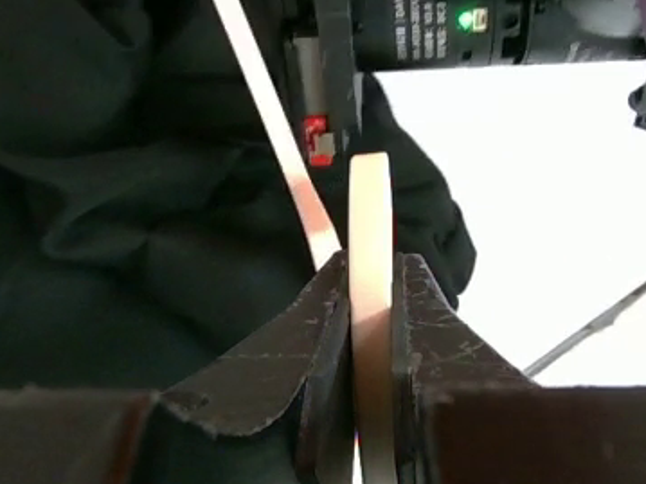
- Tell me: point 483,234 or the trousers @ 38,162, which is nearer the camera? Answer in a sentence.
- Of the two, point 483,234 and the trousers @ 38,162, the one nearest the camera is the trousers @ 38,162.
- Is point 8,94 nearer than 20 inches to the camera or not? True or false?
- true
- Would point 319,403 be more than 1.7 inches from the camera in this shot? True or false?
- true
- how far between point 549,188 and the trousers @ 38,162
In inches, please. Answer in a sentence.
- A string stretched from point 549,188 to the trousers @ 38,162 would measure 10.8 inches.
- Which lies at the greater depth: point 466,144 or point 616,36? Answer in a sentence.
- Between point 466,144 and point 616,36, the more distant from the lens is point 466,144.
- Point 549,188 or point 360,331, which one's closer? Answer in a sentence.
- Between point 360,331 and point 549,188, the one more in the foreground is point 360,331.
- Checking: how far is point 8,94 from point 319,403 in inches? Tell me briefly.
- Between point 8,94 and point 319,403, the distance is 9.0 inches.
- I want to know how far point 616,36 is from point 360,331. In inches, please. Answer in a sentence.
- The real-world distance between point 616,36 and point 360,331 is approximately 5.7 inches.
